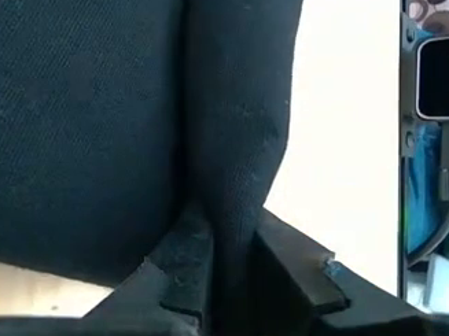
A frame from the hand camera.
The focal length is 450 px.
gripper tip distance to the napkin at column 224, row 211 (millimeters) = 16
